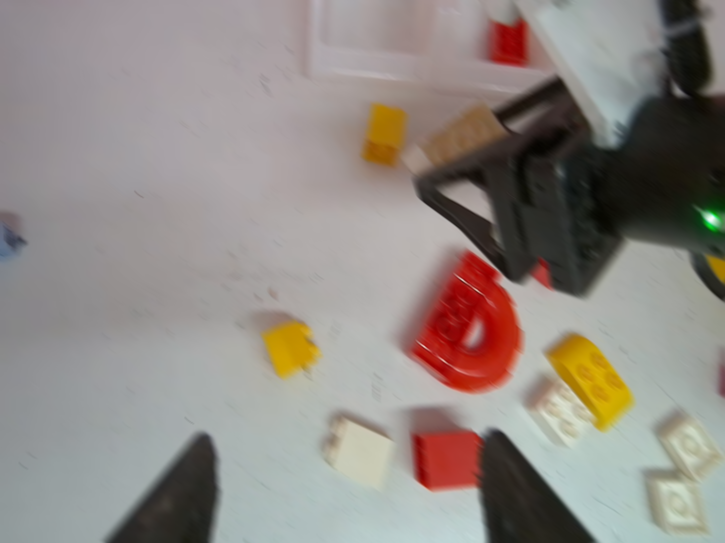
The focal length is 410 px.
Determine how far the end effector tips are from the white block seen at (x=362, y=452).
Around 21.7 cm to the white block seen at (x=362, y=452).

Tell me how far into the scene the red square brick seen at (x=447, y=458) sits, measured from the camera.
The red square brick seen at (x=447, y=458) sits about 27.8 cm away.

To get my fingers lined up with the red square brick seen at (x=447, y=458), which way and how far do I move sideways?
From here, 7.2 cm to the right.

